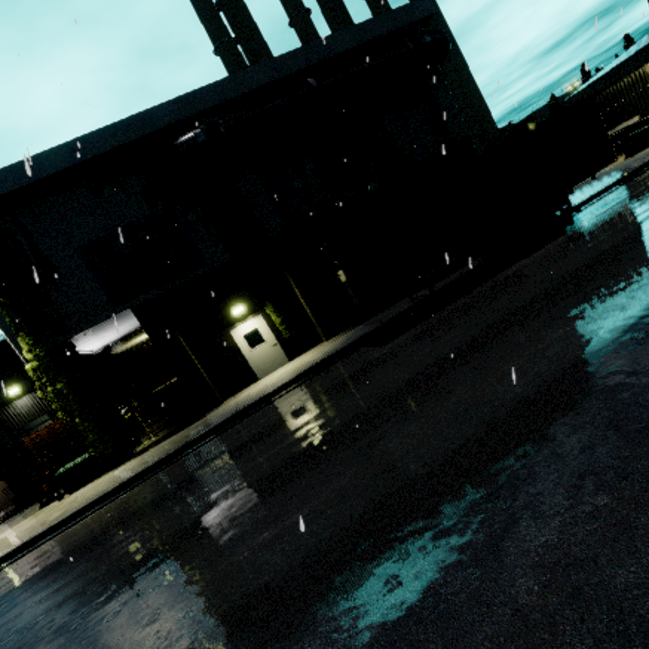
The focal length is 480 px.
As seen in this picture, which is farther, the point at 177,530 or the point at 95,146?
the point at 95,146

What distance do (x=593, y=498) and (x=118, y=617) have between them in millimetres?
6312

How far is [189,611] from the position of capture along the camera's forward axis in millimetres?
5418

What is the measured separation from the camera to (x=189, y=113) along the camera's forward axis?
1955 cm

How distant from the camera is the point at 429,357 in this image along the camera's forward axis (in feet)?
34.0

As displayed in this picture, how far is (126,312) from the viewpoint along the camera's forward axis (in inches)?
785

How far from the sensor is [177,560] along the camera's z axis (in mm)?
7118

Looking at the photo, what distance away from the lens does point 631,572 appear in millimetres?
2688

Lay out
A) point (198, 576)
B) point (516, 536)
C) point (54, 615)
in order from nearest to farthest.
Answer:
point (516, 536), point (198, 576), point (54, 615)

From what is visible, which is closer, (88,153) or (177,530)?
(177,530)

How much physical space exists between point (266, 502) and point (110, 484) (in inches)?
410

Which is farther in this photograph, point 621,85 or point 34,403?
point 621,85

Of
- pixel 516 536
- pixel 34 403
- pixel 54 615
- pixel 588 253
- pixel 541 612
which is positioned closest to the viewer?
pixel 541 612

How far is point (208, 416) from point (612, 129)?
3232 centimetres

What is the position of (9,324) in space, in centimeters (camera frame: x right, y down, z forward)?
(-1101, 20, 1825)

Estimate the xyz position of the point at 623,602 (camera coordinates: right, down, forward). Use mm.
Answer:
(1823, 1697, 2535)

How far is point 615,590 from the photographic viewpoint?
104 inches

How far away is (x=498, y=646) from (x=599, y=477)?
1747 mm

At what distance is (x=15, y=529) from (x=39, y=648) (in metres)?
13.1

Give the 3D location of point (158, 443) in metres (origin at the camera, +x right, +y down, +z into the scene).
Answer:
(-6.44, 4.80, 18.99)

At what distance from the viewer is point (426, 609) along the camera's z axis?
133 inches

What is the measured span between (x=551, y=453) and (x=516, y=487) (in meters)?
0.55

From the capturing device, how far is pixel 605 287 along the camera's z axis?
8.36 metres
